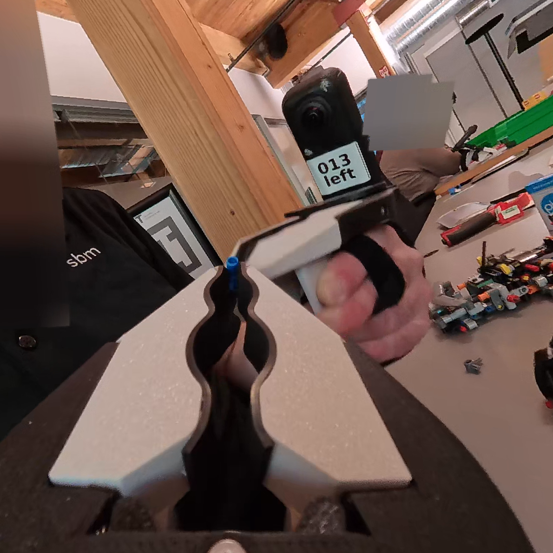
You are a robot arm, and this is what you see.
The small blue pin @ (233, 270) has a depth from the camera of 13 centimeters.
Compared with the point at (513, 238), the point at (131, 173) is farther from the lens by 374 centimeters.
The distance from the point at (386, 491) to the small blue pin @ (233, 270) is 9 centimeters.
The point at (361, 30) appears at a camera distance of 494 centimeters.
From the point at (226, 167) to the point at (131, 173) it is 407 centimeters.
